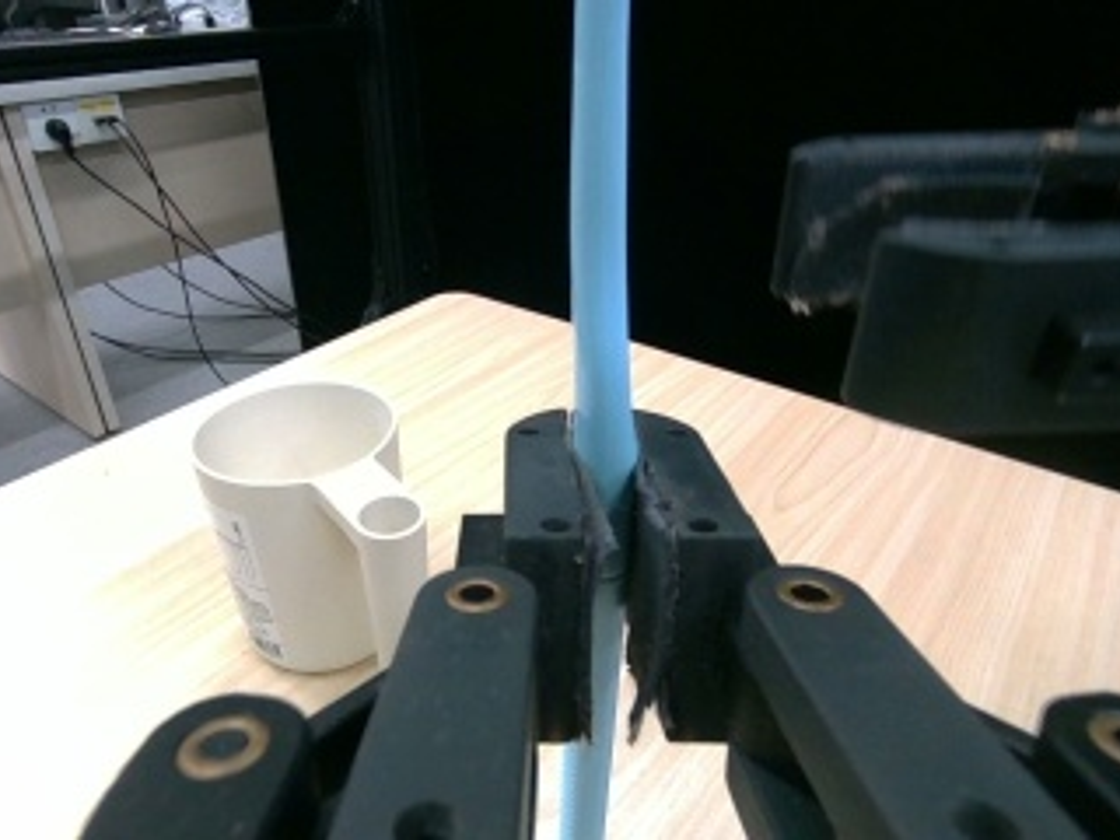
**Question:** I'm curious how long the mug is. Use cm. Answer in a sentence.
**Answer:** Judging from the image, the mug is about 11.4 cm long.

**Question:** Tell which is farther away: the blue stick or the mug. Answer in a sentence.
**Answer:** In this photo, of the blue stick and the mug, the more distant one is the mug.

